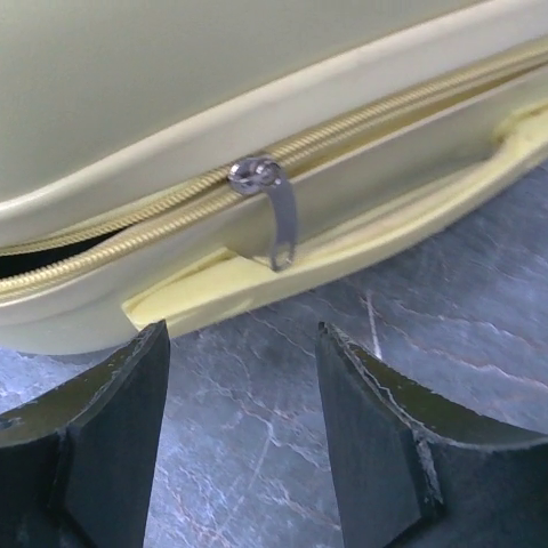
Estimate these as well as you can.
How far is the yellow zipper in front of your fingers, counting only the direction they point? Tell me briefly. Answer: Close to 2.7 centimeters.
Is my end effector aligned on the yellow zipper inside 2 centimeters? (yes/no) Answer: no
